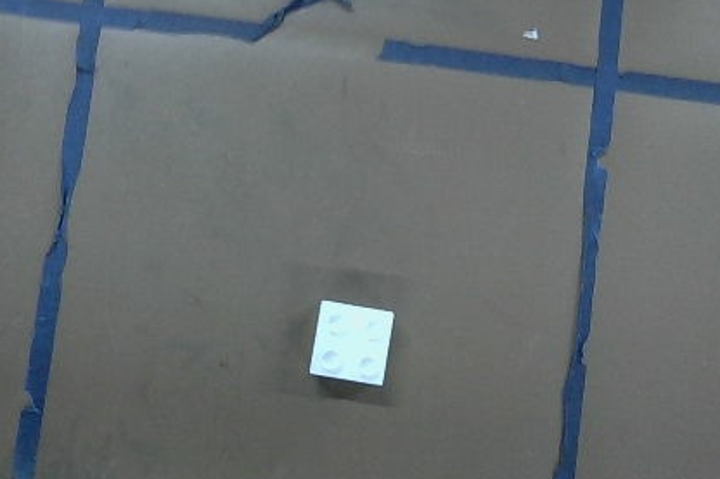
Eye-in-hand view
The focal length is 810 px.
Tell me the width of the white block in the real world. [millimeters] Approx. 31 mm
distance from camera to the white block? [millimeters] Approx. 338 mm
